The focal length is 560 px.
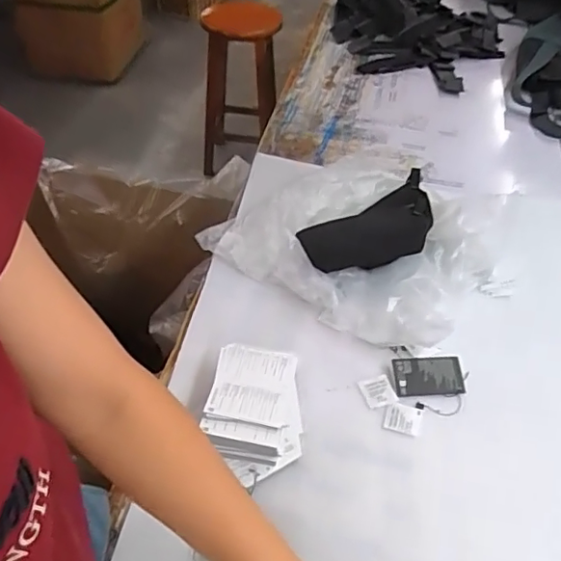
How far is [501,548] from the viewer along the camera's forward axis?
0.710m

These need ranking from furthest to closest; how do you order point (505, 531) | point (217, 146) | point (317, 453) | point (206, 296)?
point (217, 146) → point (206, 296) → point (505, 531) → point (317, 453)

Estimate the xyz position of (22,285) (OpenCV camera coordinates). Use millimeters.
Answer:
(-141, 3, 304)

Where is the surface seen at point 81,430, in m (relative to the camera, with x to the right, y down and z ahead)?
(-0.129, 0.097, 0.362)

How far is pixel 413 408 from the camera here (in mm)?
684

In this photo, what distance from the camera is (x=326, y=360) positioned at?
0.723 meters

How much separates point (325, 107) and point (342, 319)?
0.629 m

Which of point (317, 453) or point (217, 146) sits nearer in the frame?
point (317, 453)

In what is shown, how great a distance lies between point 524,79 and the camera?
129.9cm

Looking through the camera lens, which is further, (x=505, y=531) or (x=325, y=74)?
(x=325, y=74)

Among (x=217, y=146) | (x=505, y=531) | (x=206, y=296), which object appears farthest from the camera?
(x=217, y=146)

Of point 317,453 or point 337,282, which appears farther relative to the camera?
point 337,282

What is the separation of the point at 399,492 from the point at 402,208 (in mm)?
417

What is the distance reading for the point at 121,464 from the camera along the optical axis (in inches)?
14.76

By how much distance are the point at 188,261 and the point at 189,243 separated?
1.84 inches

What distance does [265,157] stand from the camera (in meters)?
1.070

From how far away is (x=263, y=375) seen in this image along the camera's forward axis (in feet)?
2.169

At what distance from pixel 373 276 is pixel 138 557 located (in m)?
0.468

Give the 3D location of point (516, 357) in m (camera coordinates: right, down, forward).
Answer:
(0.336, 0.109, 0.795)

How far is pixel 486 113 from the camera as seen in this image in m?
1.263

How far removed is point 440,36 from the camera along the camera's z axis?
4.631 feet

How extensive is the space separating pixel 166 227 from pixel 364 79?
1.930 ft

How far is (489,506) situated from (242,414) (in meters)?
0.361
